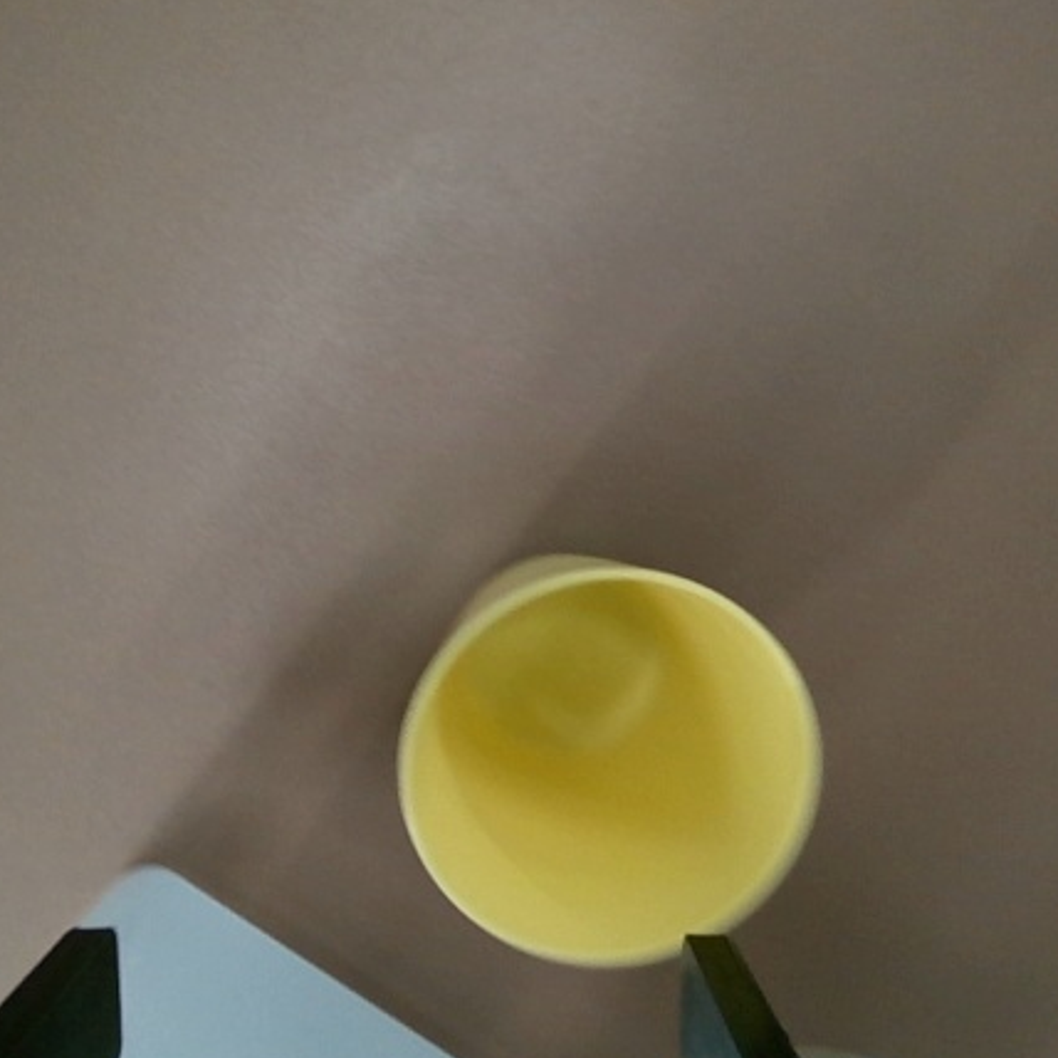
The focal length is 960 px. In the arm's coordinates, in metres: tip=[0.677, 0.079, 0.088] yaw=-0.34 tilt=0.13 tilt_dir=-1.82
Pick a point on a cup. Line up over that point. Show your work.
Cup: pixel (611, 757)
Spot straight below the gripper: (422, 743)
Offset right in the picture ≈ 0.050 m
Offset up in the picture ≈ -0.003 m
Picture right, in the arm's axes = (cos(yaw), sin(yaw)) = (cos(-0.34), sin(-0.34)) = (0.943, -0.333)
Picture up, in the arm's axes = (-sin(yaw), cos(yaw)) = (0.333, 0.943)
Move = offset right × picture right + offset up × picture up = 0.050 × (0.943, -0.333) + (-0.003) × (0.333, 0.943) = (0.046, -0.019) m
Target = tip + move = (0.677, 0.079) + (0.046, -0.019) = (0.723, 0.060) m
Length of the move = √(0.046² + (-0.019)²) = 0.050 m
Lined up before the move (within 0.02 m)? 0.050 ≥ 0.02, so no
